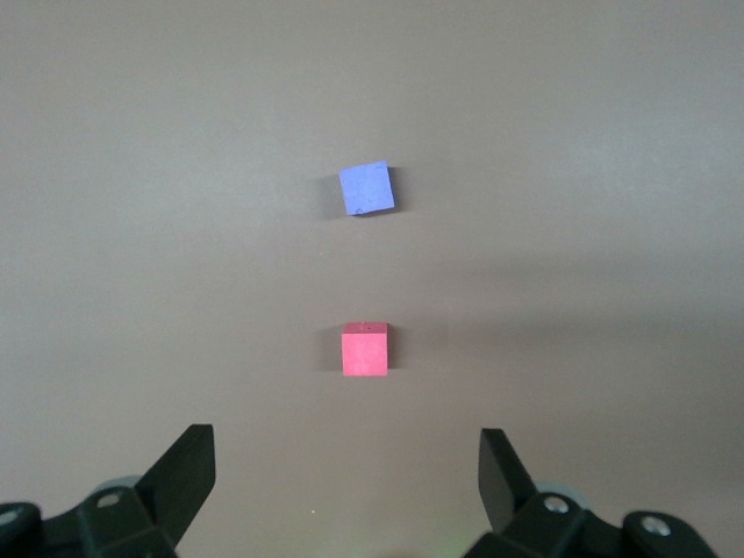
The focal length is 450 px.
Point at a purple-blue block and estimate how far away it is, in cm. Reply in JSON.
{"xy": [365, 183], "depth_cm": 57.1}
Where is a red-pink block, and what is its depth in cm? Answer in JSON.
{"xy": [363, 337], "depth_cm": 60.1}
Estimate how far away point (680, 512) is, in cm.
68.7
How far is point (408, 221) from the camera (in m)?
0.634
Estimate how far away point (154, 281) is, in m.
0.656
